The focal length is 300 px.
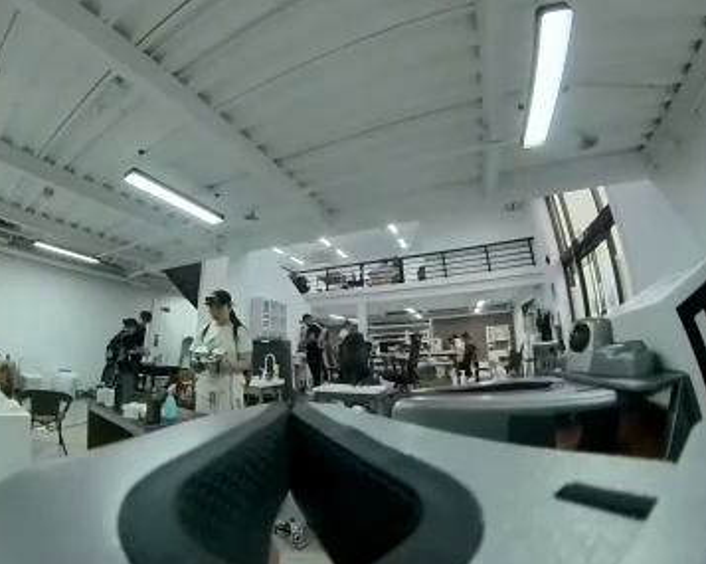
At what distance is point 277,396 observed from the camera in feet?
12.213

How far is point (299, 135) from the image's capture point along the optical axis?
7.472 feet

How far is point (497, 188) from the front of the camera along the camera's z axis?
123.24 inches

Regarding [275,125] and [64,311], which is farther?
[64,311]

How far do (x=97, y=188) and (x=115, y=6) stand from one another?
2.280 metres

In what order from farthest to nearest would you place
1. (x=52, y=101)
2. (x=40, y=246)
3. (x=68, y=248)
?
(x=68, y=248) → (x=40, y=246) → (x=52, y=101)

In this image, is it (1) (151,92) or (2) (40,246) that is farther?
(2) (40,246)

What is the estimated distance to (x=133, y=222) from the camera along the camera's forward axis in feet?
11.386

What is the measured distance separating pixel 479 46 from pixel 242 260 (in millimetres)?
3649

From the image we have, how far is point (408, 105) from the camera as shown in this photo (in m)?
2.055

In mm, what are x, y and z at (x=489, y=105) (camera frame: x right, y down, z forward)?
(1048, -1250, 1946)

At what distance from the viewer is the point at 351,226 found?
3.717 m

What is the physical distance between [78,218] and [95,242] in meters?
0.642

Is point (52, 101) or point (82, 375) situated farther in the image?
point (82, 375)

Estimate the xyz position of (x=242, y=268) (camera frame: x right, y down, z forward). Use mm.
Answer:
(-1561, -188, 4007)

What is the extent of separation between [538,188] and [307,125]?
8.287 feet

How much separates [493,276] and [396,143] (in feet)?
13.117

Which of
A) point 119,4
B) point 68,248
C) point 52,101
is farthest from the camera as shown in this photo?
point 68,248

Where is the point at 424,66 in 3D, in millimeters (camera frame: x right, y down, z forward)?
(524, -1387, 1691)

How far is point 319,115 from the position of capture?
2.069m

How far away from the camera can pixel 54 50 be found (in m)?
0.923

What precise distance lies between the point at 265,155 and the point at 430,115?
56.67 inches

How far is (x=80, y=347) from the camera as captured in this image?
3757 millimetres
